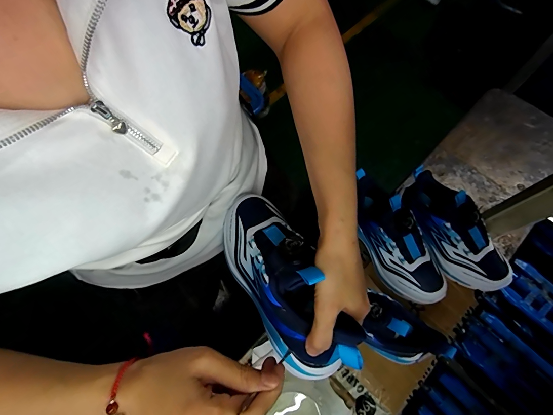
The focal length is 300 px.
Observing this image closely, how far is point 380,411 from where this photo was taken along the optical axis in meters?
0.469

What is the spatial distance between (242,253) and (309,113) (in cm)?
17.0

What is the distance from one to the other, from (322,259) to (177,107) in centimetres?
16.9

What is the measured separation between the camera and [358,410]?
471 mm

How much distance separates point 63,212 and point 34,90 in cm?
6.5

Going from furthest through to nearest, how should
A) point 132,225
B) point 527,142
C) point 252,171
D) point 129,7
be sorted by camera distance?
point 527,142 → point 252,171 → point 132,225 → point 129,7

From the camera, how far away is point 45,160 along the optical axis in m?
0.168

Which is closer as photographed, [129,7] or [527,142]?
[129,7]

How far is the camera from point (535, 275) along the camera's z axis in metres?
0.601

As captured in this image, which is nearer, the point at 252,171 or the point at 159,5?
the point at 159,5

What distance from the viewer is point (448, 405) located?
49.9 centimetres

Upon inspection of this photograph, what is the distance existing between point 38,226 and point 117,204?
4.2 centimetres

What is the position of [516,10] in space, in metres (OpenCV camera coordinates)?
(1.106, -0.909, 1.370)

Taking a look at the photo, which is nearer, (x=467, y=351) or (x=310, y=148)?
(x=310, y=148)

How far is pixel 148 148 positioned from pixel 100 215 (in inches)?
2.11

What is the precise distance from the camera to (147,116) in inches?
7.62

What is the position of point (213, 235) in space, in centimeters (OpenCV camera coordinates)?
(-8.2, 3.6, 38.7)

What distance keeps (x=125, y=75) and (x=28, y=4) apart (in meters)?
0.049

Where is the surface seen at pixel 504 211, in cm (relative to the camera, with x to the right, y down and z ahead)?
(36.2, 0.5, 47.2)

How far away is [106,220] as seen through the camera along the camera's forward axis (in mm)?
188

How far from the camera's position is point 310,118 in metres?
0.282

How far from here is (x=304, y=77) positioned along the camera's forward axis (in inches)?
11.19

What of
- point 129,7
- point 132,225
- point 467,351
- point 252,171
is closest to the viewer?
point 129,7
